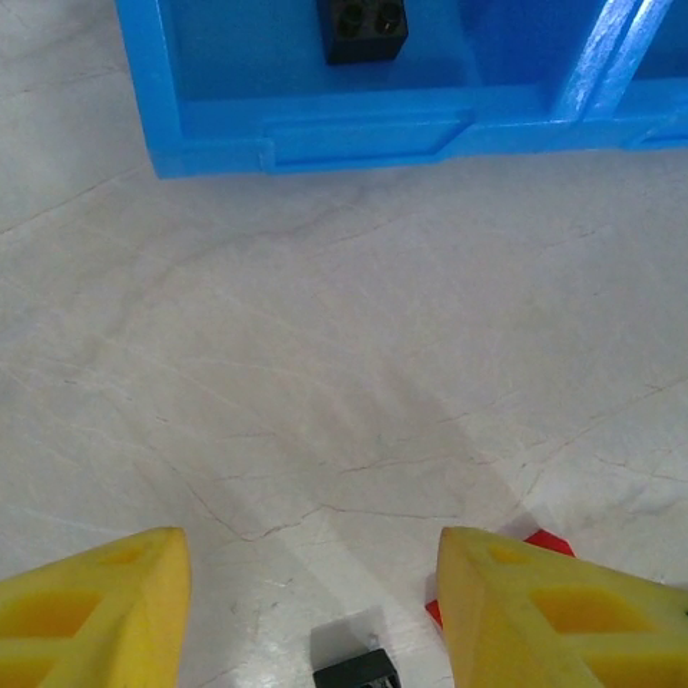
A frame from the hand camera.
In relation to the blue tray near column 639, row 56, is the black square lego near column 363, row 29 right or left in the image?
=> left
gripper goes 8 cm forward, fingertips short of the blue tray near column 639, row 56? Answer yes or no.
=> yes
